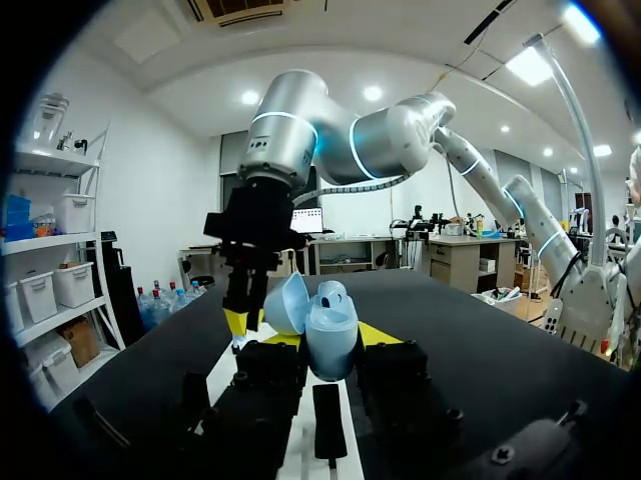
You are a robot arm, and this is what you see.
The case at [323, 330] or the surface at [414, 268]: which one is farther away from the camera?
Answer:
The surface at [414, 268]
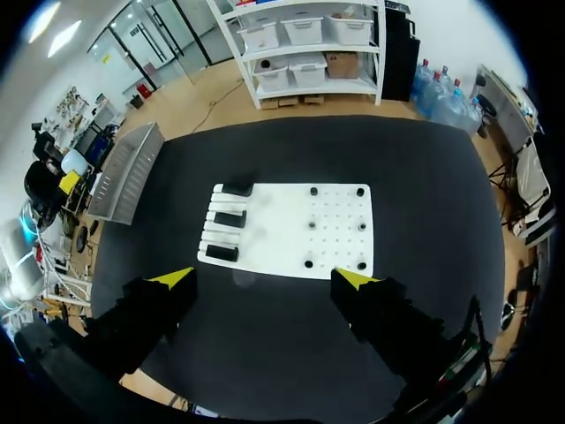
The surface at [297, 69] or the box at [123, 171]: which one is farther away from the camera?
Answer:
The surface at [297, 69]
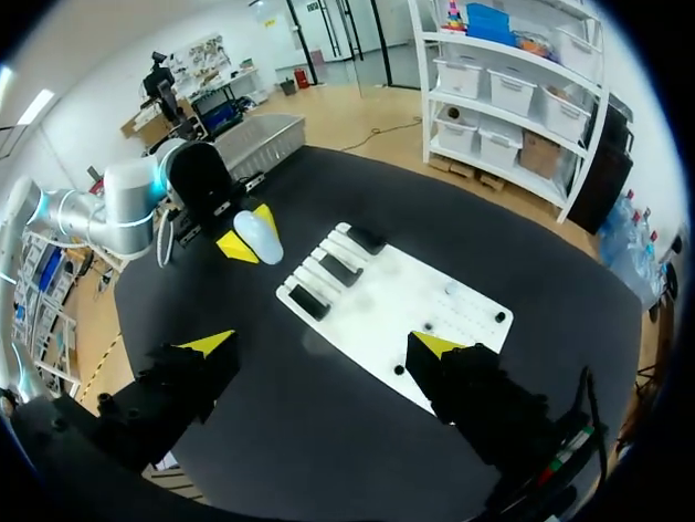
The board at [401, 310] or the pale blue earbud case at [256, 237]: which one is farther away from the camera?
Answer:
The board
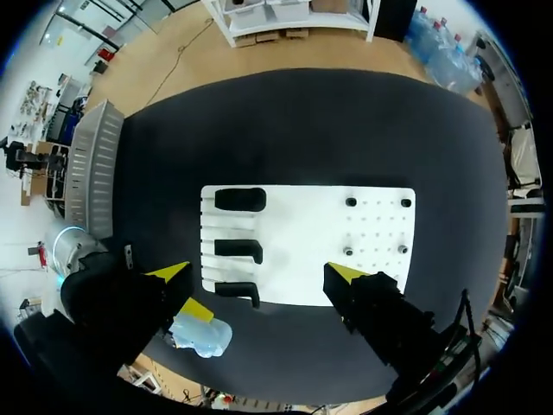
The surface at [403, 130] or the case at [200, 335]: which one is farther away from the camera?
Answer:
The surface at [403, 130]
